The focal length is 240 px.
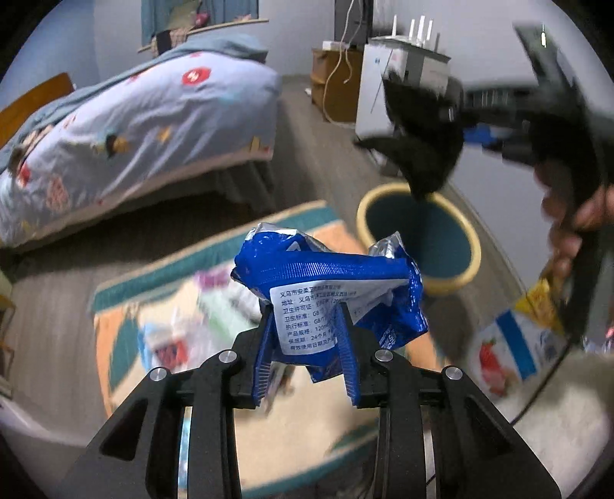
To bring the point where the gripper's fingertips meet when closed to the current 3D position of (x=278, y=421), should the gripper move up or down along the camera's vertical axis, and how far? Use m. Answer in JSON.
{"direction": "down", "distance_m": 0.173}

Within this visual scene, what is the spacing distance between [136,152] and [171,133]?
0.129 m

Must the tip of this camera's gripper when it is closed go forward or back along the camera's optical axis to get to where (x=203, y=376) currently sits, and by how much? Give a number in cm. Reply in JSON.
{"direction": "back", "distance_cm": 6.7}

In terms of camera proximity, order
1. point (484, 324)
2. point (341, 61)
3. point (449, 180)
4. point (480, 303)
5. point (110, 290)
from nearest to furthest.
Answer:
1. point (110, 290)
2. point (484, 324)
3. point (480, 303)
4. point (449, 180)
5. point (341, 61)

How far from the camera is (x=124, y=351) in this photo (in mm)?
272

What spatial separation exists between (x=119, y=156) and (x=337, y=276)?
0.695 meters

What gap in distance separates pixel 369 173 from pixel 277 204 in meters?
0.451

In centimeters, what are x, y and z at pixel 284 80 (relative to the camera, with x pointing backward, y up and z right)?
(-239.6, 218.7, -28.0)

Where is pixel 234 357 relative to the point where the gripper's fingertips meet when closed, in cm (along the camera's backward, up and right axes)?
(5.7, -0.1, -2.5)

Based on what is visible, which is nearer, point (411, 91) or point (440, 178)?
point (411, 91)

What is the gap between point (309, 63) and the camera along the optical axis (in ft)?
7.391

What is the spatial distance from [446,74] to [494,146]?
831 millimetres

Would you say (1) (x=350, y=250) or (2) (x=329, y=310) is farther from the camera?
(1) (x=350, y=250)

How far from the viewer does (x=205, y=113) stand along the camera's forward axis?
42.7cm

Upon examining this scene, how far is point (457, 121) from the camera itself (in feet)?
0.455

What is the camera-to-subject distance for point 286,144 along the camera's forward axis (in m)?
1.146

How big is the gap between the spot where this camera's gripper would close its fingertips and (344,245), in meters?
0.288

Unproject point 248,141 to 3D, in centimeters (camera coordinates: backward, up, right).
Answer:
(-46.9, 24.9, -13.0)

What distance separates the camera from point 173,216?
793mm

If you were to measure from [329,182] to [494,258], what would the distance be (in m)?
0.720

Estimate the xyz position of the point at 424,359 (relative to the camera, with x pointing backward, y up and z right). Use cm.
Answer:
(-28.3, -15.1, 16.7)

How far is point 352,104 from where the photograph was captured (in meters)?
1.255

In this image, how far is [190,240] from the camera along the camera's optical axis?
0.721 meters

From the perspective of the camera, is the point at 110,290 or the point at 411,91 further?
the point at 110,290

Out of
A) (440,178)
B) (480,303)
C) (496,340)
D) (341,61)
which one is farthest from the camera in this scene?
(341,61)

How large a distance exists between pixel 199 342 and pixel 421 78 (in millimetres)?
1000

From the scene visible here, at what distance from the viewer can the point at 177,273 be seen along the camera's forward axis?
36.1cm
